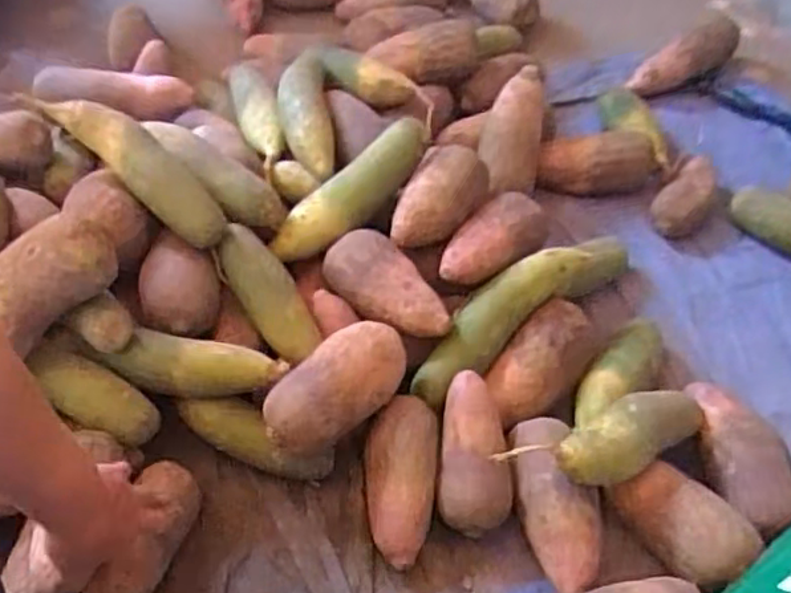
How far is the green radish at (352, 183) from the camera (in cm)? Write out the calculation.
Edge pixels: (279, 258), (428, 133)
Real span ≈ 20.9 cm
Apparent span = √((428 - 279)² + (258 - 133)²) = 194 px
Focal length ≈ 780 px
Depth = focal length · real span / apparent span = 780 · 20.9 / 194 = 84.0 cm
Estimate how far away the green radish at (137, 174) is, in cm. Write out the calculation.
Edge pixels: (56, 102), (218, 246)
Real span ≈ 21.8 cm
Apparent span = √((218 - 56)² + (246 - 102)²) = 217 px
Depth = focal length · real span / apparent span = 780 · 21.8 / 217 = 78.4 cm
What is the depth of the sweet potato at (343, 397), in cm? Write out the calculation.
Edge pixels: (274, 441), (399, 335)
Real span ≈ 15.5 cm
Apparent span = √((399 - 274)² + (441 - 335)²) = 164 px
Depth = focal length · real span / apparent span = 780 · 15.5 / 164 = 73.7 cm
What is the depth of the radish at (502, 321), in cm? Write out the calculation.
Edge pixels: (409, 389), (616, 240)
Real span ≈ 26.3 cm
Apparent span = √((616 - 409)² + (389 - 240)²) = 255 px
Depth = focal length · real span / apparent span = 780 · 26.3 / 255 = 80.4 cm
